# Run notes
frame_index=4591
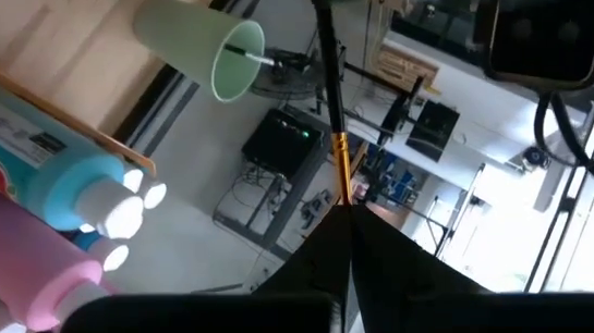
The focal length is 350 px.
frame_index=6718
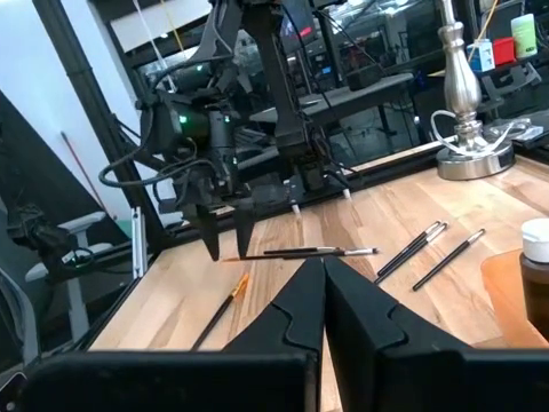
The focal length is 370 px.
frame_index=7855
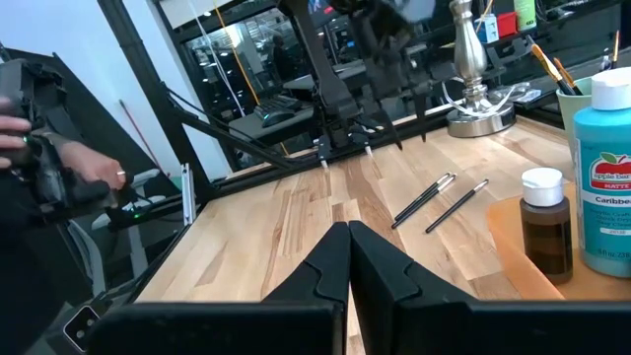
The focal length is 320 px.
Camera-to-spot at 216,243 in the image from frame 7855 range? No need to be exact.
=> 0.6m
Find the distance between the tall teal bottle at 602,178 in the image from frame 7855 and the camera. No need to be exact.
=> 0.2m
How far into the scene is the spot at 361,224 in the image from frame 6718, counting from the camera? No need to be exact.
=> 0.6m
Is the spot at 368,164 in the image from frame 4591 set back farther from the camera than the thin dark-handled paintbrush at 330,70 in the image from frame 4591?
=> Yep
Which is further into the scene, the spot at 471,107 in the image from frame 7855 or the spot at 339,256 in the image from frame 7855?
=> The spot at 471,107 in the image from frame 7855
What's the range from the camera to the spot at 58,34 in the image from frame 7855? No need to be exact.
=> 2.9m
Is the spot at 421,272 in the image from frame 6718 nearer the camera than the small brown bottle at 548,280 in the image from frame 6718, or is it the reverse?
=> The small brown bottle at 548,280 in the image from frame 6718
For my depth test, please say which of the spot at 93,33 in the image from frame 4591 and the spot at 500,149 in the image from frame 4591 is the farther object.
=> The spot at 500,149 in the image from frame 4591
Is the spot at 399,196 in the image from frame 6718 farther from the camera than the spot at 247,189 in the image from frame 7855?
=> Nope
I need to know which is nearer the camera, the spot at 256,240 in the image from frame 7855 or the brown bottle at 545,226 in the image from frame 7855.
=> The brown bottle at 545,226 in the image from frame 7855
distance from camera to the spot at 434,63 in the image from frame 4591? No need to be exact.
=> 3.3m
